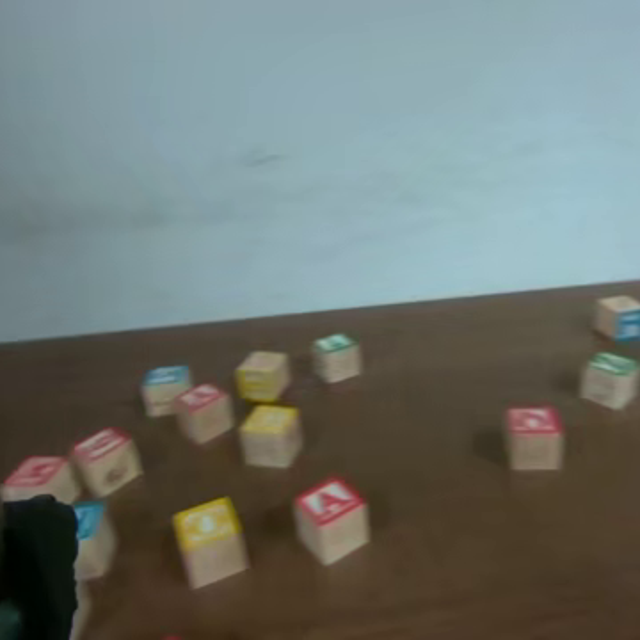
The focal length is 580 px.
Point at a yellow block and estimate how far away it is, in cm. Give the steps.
Location: (207, 523)
Edge pixels: (177, 533), (234, 514)
Size in pixels = sqrt((234 - 177)^2 + (533 - 514)^2) = 60 px
Real size: about 3.2 cm
Depth = focal length * real size / size in pixels = 580 * 3.2 / 60 = 30.9 cm
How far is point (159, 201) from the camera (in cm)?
58.2
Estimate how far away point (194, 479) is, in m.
0.405
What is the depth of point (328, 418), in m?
0.460
